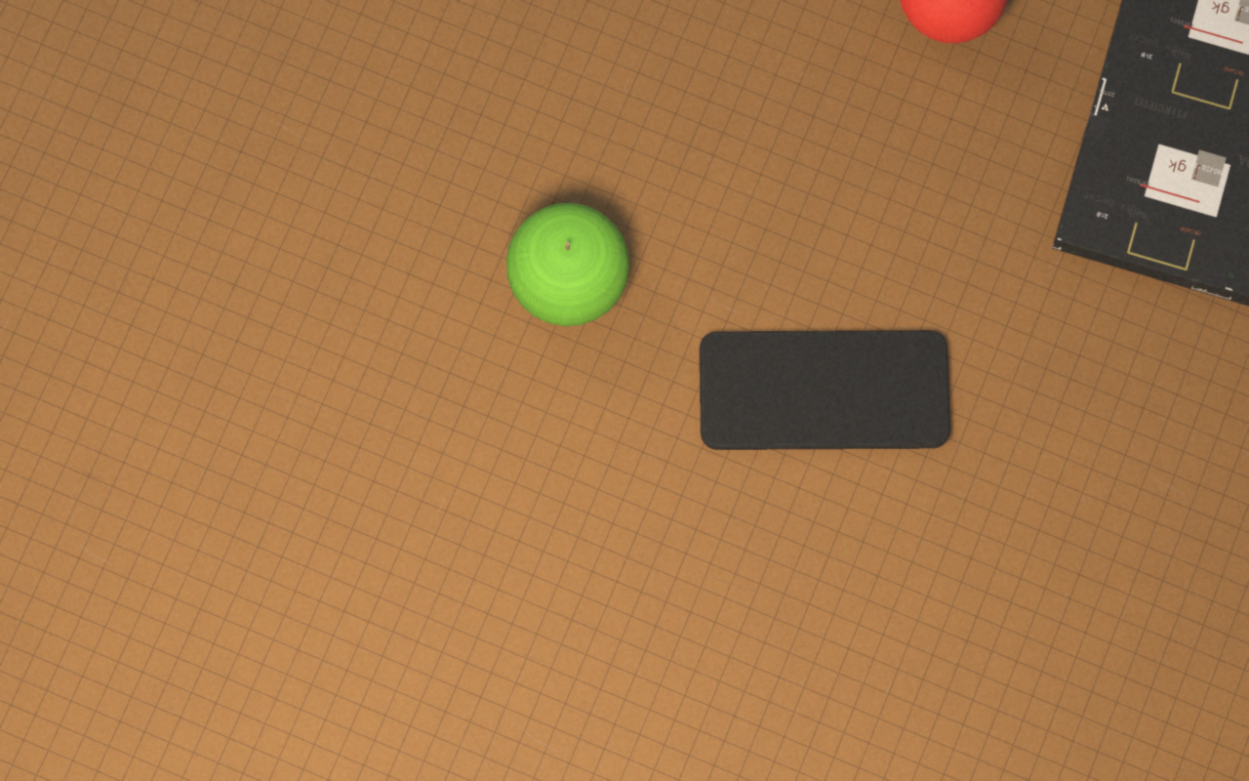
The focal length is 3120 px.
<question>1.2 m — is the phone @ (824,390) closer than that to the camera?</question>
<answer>no</answer>
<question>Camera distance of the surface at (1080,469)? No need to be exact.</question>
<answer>2.0 m</answer>
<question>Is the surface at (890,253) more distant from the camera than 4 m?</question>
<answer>no</answer>
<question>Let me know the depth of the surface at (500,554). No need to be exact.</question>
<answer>2.0 m</answer>
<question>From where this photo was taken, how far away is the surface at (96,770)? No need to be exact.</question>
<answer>1.9 m</answer>
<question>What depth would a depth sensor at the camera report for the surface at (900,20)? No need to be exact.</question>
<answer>2.1 m</answer>
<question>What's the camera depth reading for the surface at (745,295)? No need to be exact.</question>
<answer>2.0 m</answer>
